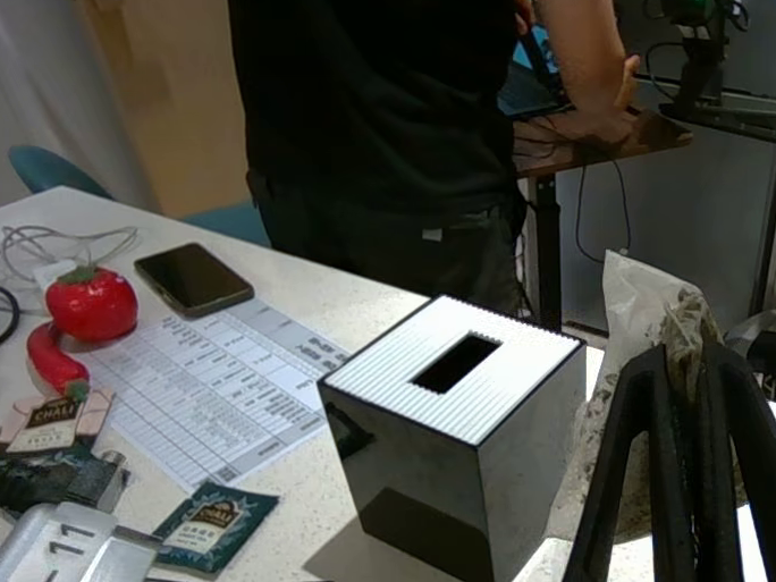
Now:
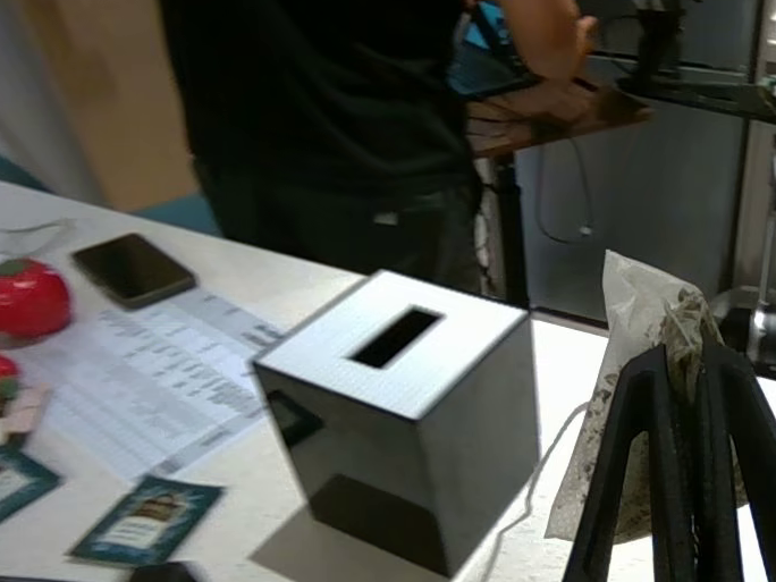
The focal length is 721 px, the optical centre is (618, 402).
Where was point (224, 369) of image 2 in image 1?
[278, 380]
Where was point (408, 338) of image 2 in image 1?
[466, 364]
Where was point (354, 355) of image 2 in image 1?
[414, 379]
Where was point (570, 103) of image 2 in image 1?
[613, 127]
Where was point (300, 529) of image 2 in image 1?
[350, 541]
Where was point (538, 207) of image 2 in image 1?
[574, 224]
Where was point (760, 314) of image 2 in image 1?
out of view
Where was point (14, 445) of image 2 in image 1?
[82, 446]
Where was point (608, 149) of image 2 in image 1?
[646, 170]
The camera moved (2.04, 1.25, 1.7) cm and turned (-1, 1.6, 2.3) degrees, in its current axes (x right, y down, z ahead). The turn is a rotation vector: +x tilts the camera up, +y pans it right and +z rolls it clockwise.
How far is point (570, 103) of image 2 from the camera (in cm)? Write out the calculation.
Same point in image 1: (613, 127)
Lens distortion: small
Without the rotation = (613, 127) rotated by (1, -1.6, -2.3) degrees = (581, 113)
Shift in x = 581 - 570 = 11 px
Pixels from centre = 581 - 618 = -37 px
Depth = (focal length * move right - pixels from centre * move ahead) / shift = (721 * 2.04 - (-37) * 1.7) / 11 = (1470.84 - (-62.9)) / 11 = 1533.74 / 11 = 139.4 cm
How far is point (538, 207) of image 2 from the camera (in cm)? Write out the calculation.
Same point in image 1: (574, 224)
Lens distortion: small
Without the rotation = (574, 224) rotated by (1, -1.6, -2.3) degrees = (546, 213)
Shift in x = 546 - 538 = 8 px, too small to triangulate
Estimated depth ≈ 186.9 cm
